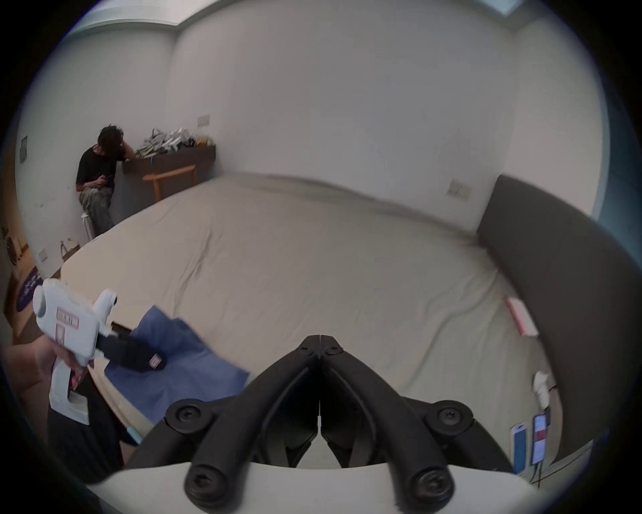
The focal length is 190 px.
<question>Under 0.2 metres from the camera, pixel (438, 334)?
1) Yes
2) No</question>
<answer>2)</answer>
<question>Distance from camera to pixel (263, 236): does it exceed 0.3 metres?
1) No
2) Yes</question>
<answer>2)</answer>
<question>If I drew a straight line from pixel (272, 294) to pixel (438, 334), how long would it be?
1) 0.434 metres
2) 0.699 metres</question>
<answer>1)</answer>
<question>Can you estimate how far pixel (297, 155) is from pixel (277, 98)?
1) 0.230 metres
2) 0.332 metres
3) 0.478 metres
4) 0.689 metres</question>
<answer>3)</answer>
